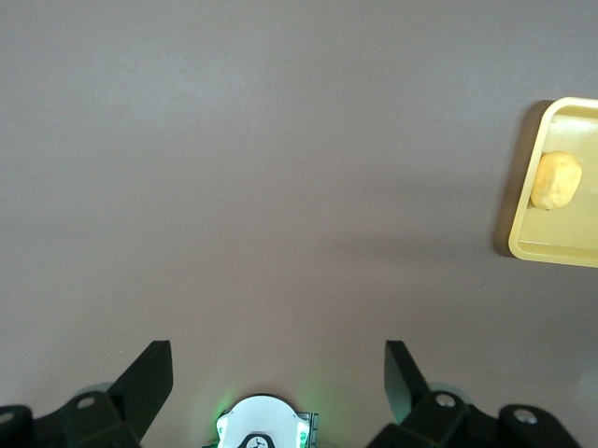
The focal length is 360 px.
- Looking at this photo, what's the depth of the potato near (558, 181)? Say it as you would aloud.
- Fifty-six centimetres.
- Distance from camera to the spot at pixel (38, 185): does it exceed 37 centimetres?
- Yep.
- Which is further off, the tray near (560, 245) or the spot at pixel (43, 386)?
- The spot at pixel (43, 386).
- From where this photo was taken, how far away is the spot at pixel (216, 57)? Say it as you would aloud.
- Fifty-seven centimetres.
